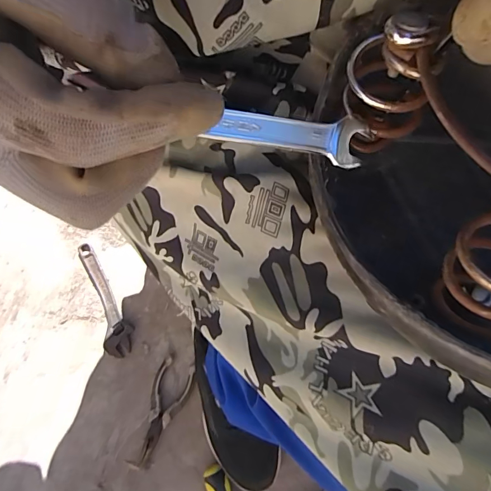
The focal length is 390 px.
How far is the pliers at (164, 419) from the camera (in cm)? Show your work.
Edge pixels: (172, 355), (127, 463)
Real size parallel to the image plane ≈ 17.5 cm
Size in the image = √((172 - 127)² + (463 - 355)²) = 117 px
Depth = focal length × real size / size in the image = 390 × 17.5 / 117 = 58.3 cm
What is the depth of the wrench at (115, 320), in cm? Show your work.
Edge pixels: (87, 243), (118, 358)
Real size parallel to the image plane ≈ 19.1 cm
Size in the image = √((118 - 87)² + (358 - 243)²) = 119 px
Depth = focal length × real size / size in the image = 390 × 19.1 / 119 = 62.6 cm
